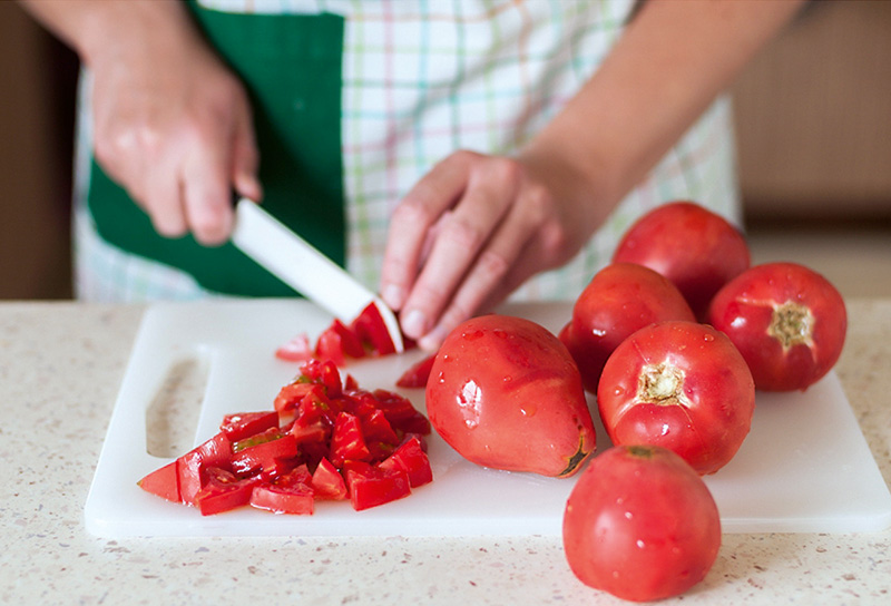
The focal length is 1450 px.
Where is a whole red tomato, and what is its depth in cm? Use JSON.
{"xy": [509, 398], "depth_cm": 65.4}
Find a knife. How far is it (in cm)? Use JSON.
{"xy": [305, 267], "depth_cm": 85.6}
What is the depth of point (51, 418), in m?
0.76
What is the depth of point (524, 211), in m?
0.85
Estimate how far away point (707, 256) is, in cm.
77.4
